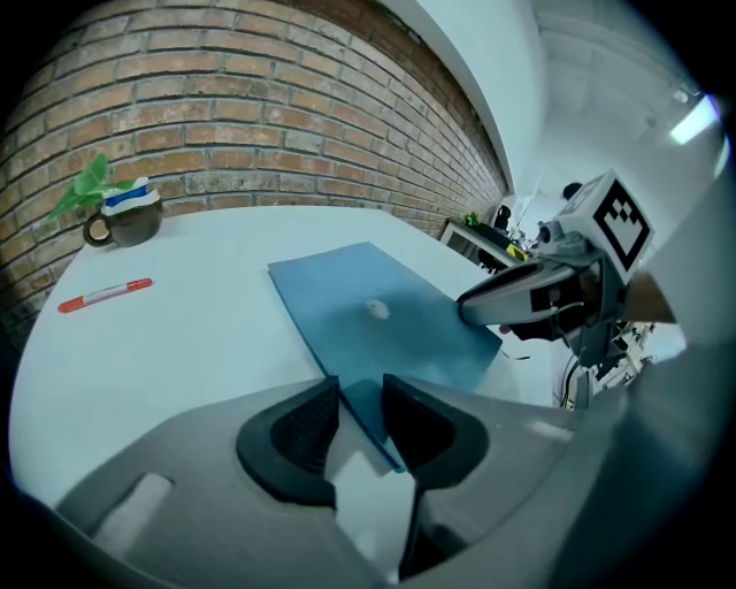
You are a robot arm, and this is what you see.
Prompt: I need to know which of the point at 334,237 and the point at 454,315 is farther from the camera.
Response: The point at 334,237

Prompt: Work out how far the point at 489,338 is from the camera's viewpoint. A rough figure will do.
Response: 136mm

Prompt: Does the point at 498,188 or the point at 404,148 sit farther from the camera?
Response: The point at 498,188

